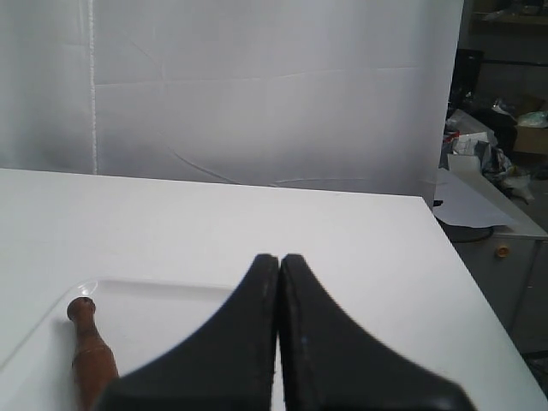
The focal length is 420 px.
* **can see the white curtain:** Yes.
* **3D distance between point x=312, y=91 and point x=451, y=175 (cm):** 68.6
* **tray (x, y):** x=138, y=300
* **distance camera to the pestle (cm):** 33.9
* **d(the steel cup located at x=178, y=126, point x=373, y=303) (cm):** No steel cup in this image.
